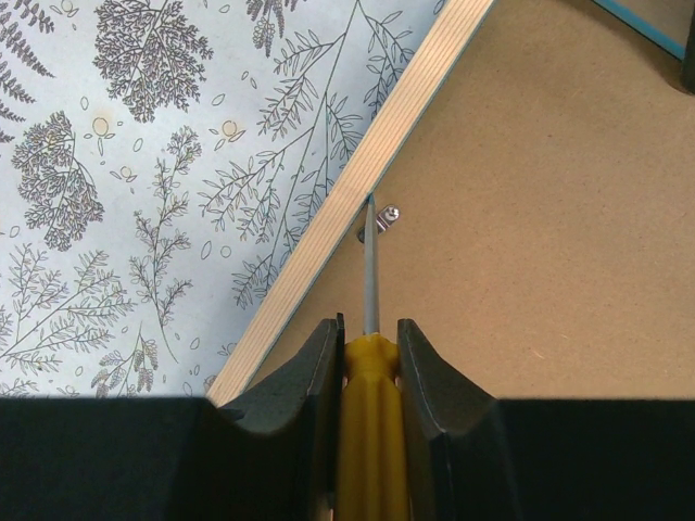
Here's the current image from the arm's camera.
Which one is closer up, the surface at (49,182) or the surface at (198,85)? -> The surface at (198,85)
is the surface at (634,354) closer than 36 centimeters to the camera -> Yes
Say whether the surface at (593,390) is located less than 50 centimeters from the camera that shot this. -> Yes
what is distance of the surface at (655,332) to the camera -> Around 19.3 centimeters
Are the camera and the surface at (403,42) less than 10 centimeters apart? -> No
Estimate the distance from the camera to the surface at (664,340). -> Around 19.3 centimeters
